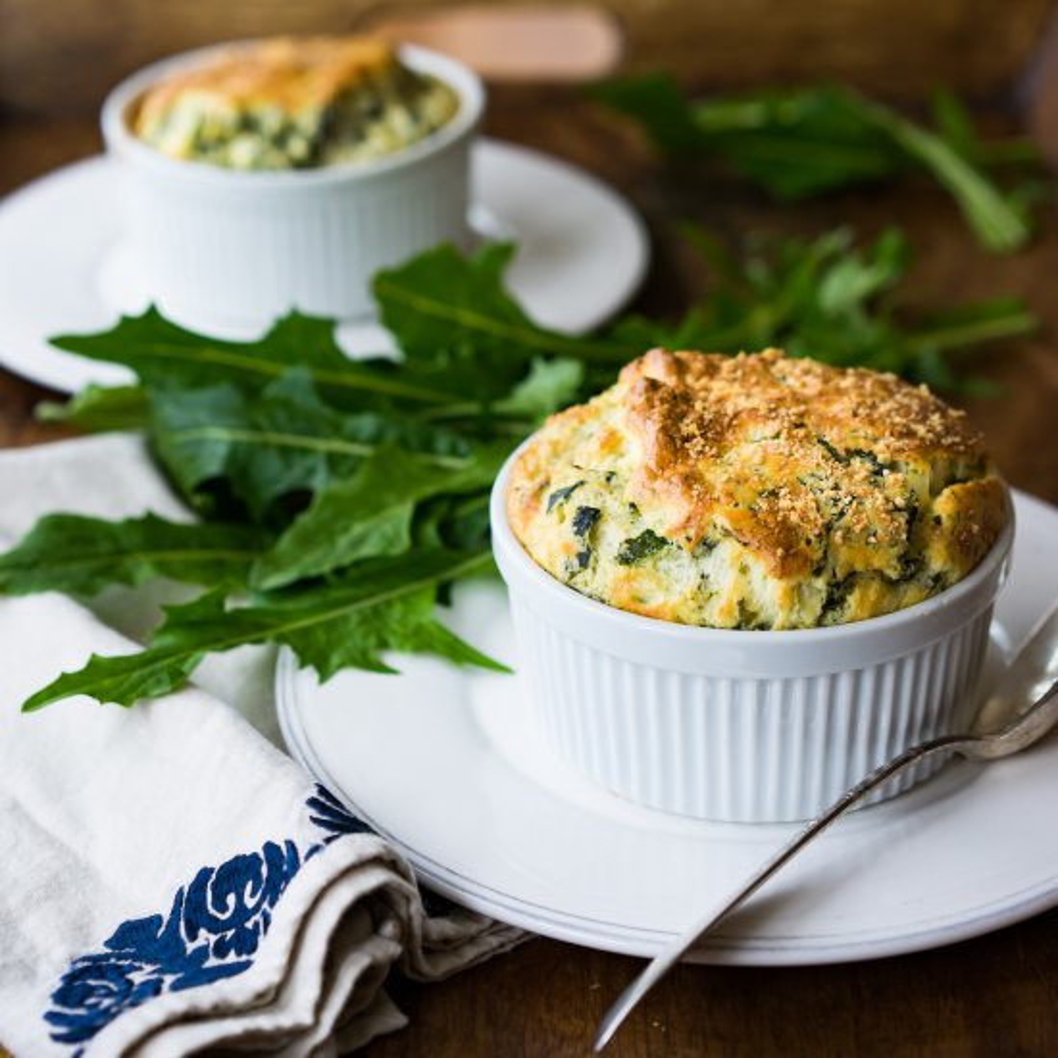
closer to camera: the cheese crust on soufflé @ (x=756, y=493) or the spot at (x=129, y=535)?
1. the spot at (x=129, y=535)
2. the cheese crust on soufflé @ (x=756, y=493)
2
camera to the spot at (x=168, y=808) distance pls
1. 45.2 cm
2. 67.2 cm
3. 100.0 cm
1
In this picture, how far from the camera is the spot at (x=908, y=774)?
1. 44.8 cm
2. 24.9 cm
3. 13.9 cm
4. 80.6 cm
1
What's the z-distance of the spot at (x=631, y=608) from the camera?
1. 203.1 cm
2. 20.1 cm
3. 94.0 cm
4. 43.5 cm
4
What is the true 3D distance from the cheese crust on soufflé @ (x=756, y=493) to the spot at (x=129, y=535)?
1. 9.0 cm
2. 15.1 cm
2
